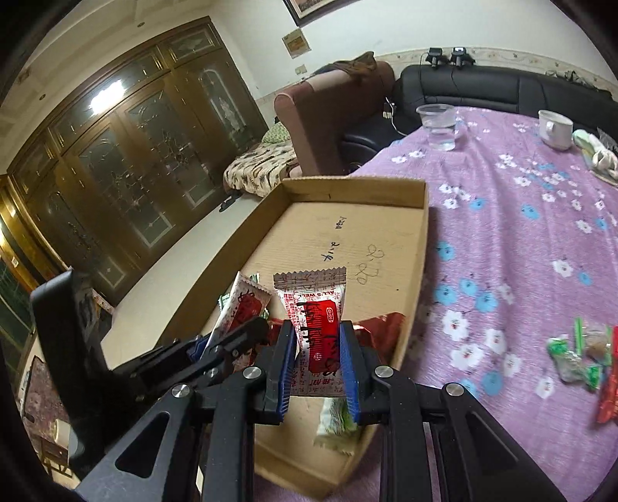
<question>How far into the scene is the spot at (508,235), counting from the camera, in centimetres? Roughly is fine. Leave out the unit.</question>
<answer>18</answer>
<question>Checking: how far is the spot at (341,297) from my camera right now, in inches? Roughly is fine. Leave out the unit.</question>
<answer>5</answer>
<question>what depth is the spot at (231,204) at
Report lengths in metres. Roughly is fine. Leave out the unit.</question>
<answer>2.64</answer>
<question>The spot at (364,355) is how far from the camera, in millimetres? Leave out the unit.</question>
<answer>89</answer>
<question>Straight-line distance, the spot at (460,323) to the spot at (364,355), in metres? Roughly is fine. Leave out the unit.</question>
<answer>0.12</answer>
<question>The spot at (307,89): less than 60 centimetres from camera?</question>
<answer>No.</answer>
